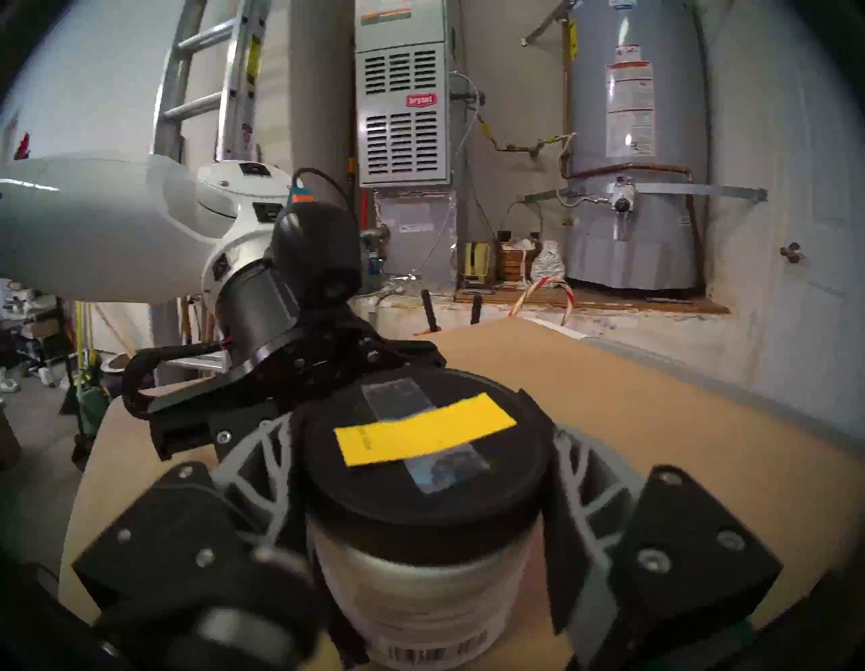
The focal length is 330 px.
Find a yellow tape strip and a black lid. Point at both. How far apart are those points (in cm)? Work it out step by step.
Yellow tape strip: at (422, 436), depth ≈ 8.9 cm
Black lid: at (436, 474), depth ≈ 7.6 cm
Offset in the image plane ≈ 0.6 cm
Depth offset = 8.9 - 7.6 = 1.3 cm
Total distance = √(offset in the image plane² + depth offset²) = √(0.6² + 1.3²) = 1.4 cm
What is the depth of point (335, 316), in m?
0.145
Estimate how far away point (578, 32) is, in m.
1.174
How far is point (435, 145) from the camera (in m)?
1.164
